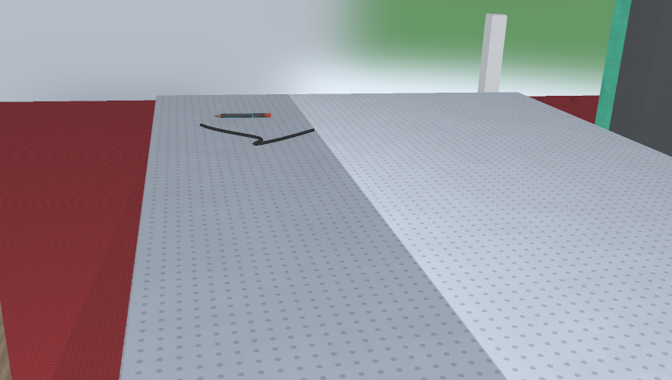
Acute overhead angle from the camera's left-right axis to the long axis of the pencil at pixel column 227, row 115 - 12 deg
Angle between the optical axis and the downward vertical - 71 deg
